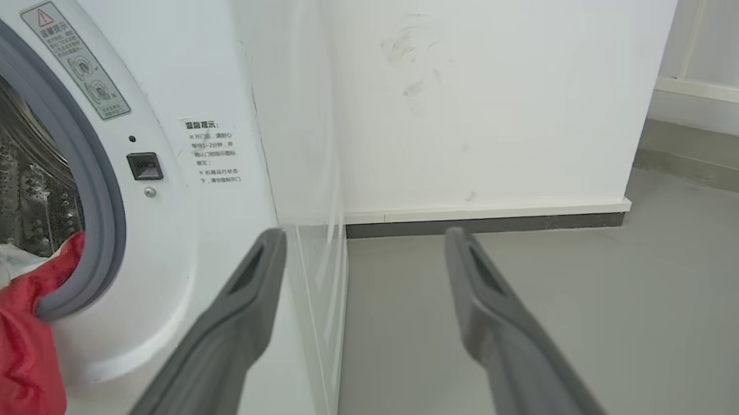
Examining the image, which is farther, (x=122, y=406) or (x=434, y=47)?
(x=434, y=47)

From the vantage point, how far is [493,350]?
0.082 m

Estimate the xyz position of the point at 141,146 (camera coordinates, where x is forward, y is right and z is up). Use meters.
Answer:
(0.305, -0.174, 0.047)

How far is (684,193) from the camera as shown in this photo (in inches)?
45.22

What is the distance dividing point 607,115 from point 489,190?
28.9 centimetres

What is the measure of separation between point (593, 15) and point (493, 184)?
389 millimetres

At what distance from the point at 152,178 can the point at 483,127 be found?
735 millimetres

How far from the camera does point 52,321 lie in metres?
0.406

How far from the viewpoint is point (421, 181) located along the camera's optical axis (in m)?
0.979

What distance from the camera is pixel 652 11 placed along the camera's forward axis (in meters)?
0.765

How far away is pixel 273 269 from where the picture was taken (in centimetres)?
9.7

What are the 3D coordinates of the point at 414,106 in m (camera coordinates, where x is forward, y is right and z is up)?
(0.884, 0.095, 0.219)

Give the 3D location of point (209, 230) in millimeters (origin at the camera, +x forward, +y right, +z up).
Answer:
(319, -128, -18)

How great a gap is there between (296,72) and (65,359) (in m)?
0.408

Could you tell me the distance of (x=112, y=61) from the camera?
0.272 m

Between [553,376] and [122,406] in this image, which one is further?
[122,406]

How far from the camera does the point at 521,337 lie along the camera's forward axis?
3.10 inches

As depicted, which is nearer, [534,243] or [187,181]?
[187,181]

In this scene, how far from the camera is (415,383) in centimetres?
68.2

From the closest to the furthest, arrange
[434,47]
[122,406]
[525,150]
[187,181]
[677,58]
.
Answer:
[187,181]
[122,406]
[434,47]
[525,150]
[677,58]

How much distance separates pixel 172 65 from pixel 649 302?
0.921 meters

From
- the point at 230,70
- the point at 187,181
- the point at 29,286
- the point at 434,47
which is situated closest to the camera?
the point at 230,70

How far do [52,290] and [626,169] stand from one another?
42.09 inches
